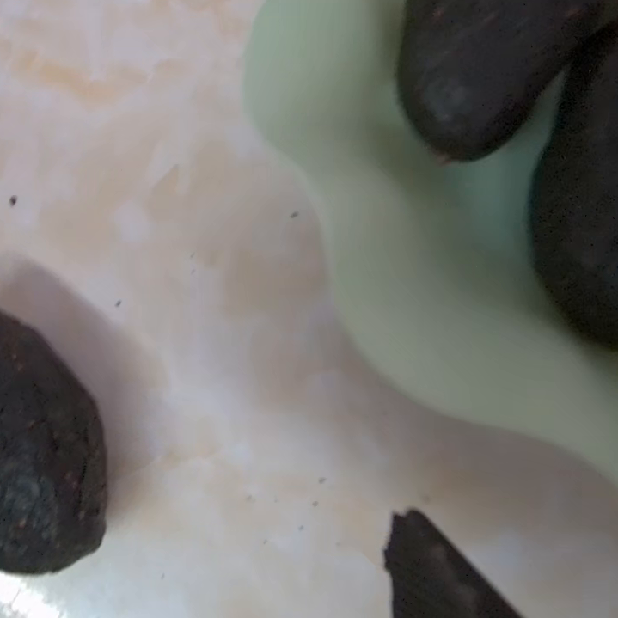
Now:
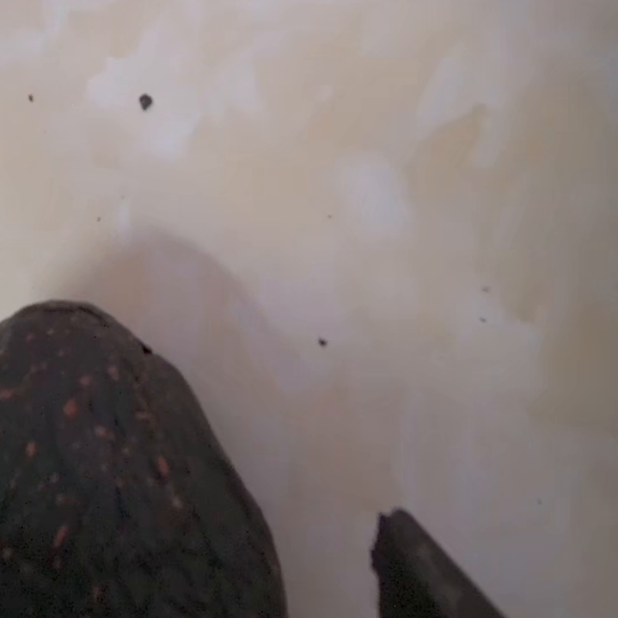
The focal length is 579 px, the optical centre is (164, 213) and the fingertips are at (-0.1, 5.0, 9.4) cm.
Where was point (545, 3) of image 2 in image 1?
[198, 108]
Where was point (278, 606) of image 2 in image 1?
[100, 442]
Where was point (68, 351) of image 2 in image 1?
out of view
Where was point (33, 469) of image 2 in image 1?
out of view
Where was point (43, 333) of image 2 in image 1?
out of view
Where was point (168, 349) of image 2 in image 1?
[35, 323]
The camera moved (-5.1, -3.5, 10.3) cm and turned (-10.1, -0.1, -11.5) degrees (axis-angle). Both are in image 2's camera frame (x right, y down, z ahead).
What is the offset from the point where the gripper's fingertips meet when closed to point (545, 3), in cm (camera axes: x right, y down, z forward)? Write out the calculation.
In image 1: (198, 108)
Lens distortion: small
With the camera's turn undone = (198, 108) rotated by (10.1, 0.1, 11.5) degrees = (232, 8)
Disparity in x = 232 - 545 = -313 px
Pixels from centre = 232 - 164 = 68 px
Depth = (focal length * move right - pixels from centre * move ahead) / disparity = (579 * (-5.1) - 68 * 10.3) / (-313) = (-2952.9 - 700.4) / (-313) = -3653.3 / (-313) = 11.7 cm
Right of the camera ≈ 7.7 cm
Down from the camera ≈ -4.0 cm
From the fingertips = (right, down, depth) - fingertips = (7.7, -4.0, 11.7) - (-0.1, 5.0, 9.4) = (7.8, -9.0, 2.3) cm
Would closing now pinch that exact spot? no
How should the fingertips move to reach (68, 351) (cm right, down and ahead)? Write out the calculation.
In image 1: out of view, so can't triangulate
Depth ≈ 9.1 cm
Right of the camera ≈ -1.5 cm
Down from the camera ≈ 2.0 cm
From the fingertips = (right, down, depth) - fingertips = (-1.5, 2.0, 9.1) - (-0.1, 5.0, 9.4) = (-1.4, -3.0, -0.3) cm
Would closing now pinch that exact spot? no
